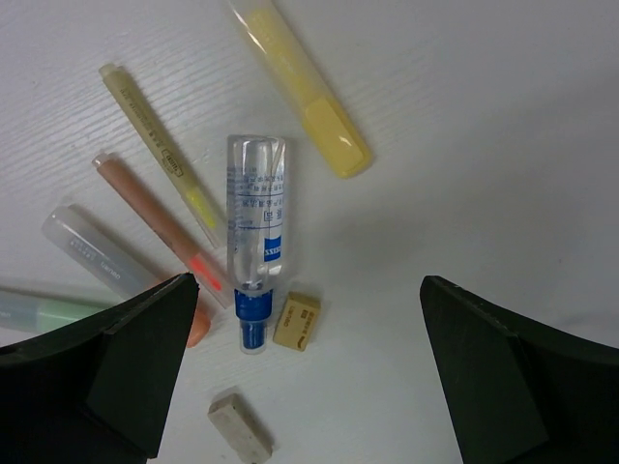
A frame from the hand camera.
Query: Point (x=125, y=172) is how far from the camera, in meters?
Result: 0.224 m
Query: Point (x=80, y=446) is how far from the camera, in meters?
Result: 0.078 m
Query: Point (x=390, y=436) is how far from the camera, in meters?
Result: 0.273 m
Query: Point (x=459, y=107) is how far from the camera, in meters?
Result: 0.214 m
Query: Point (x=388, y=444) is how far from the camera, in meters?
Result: 0.274 m
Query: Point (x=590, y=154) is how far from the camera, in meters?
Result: 0.219 m
